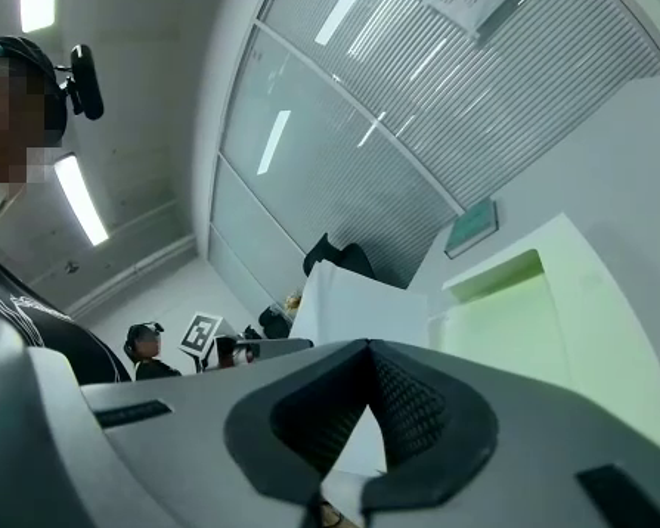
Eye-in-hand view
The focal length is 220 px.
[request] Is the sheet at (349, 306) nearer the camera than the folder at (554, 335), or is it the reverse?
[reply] The folder.
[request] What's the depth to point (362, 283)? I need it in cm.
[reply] 37.2 centimetres.
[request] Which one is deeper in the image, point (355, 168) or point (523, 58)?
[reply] Point (355, 168).
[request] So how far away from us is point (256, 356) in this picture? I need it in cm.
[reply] 31.2 centimetres.
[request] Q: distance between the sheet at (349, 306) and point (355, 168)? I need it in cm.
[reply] 95.6 centimetres.
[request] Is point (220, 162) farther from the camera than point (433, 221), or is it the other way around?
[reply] Point (220, 162).
